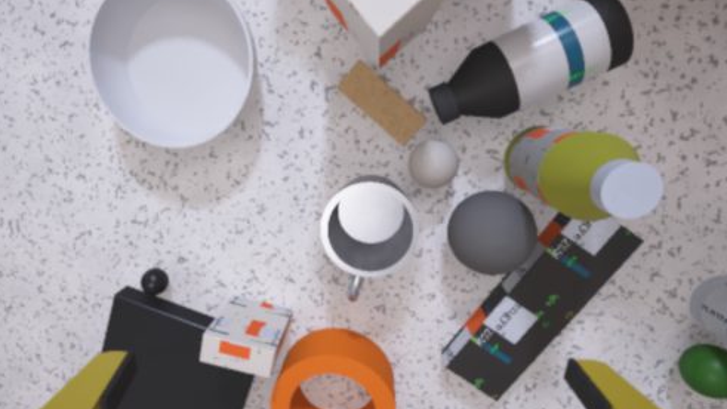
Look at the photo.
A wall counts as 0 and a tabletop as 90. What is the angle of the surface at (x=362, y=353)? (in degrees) 0°.
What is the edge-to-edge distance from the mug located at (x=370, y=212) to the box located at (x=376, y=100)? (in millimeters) 29 mm.
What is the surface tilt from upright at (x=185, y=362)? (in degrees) 90°.
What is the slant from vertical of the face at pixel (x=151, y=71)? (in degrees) 90°.
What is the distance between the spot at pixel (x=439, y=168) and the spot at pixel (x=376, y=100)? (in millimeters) 76 mm.
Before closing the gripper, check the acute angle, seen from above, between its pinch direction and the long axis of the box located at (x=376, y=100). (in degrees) 38°.
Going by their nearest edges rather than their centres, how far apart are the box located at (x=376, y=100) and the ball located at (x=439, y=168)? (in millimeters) 8 mm.
